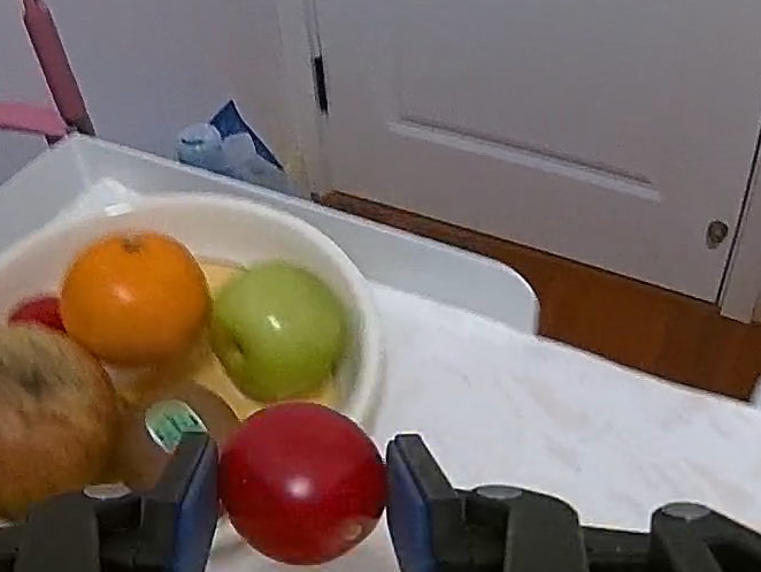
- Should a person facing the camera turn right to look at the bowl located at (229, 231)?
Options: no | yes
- yes
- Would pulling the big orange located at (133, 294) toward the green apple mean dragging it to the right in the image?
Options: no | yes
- yes
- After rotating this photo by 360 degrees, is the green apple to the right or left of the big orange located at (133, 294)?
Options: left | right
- right
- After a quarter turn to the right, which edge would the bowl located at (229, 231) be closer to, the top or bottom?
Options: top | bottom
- top
